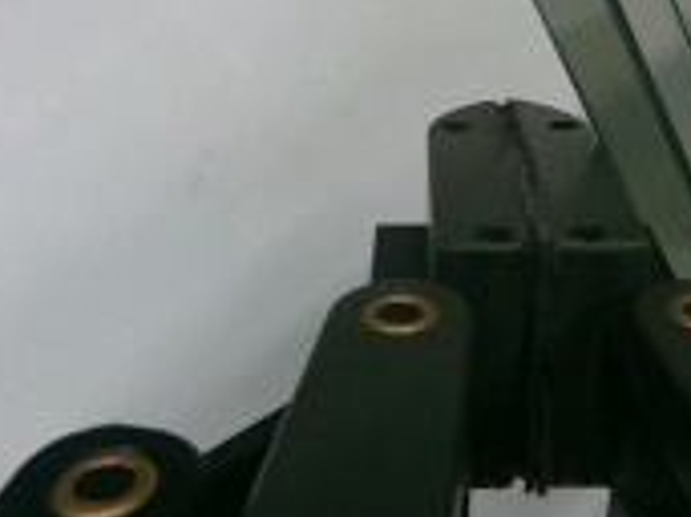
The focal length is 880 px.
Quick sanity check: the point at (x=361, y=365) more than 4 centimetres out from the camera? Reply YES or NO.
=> YES
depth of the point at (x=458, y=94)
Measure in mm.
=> About 152 millimetres from the camera.
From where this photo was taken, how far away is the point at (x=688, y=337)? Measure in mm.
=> Approximately 71 millimetres.
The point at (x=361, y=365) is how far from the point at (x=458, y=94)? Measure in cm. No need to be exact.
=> Around 9 centimetres, point to point.
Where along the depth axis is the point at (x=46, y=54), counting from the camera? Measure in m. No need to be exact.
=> About 0.16 metres.
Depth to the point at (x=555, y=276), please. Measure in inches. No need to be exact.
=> I'd estimate 3 inches.
